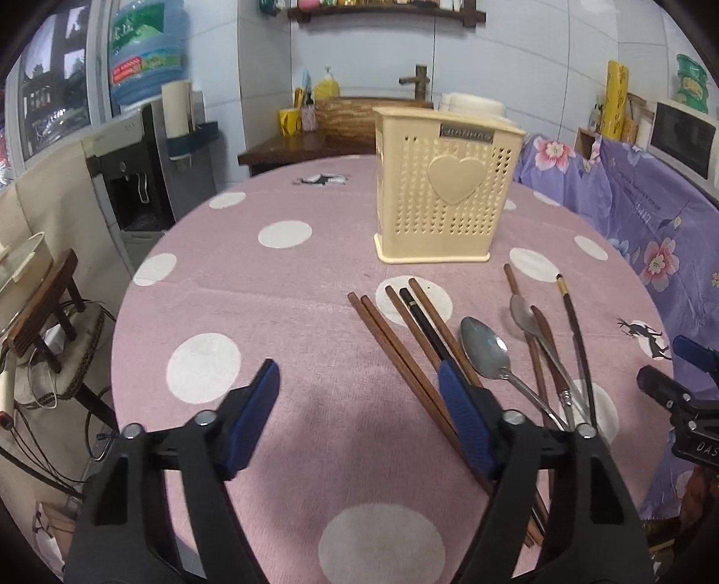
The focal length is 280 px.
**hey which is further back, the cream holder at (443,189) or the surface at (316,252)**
the surface at (316,252)

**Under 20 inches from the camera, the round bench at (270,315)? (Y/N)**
Y

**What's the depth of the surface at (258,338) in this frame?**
roughly 21.4 centimetres

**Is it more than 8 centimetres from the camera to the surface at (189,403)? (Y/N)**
Y

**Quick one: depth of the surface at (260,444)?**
roughly 14.8 centimetres

